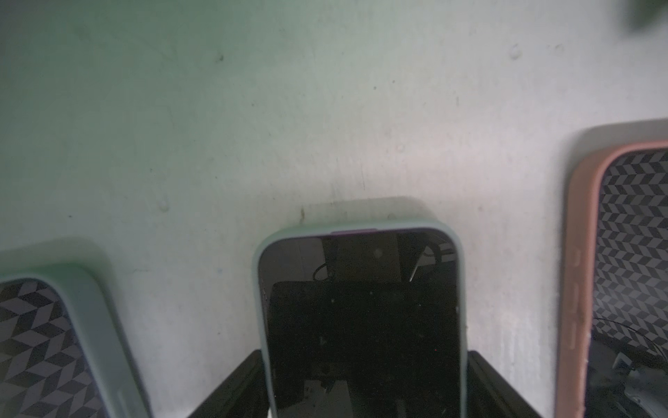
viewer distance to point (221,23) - 3.2 inches
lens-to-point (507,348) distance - 3.7 inches
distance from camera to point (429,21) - 3.1 inches
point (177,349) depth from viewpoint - 3.8 inches
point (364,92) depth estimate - 3.2 inches
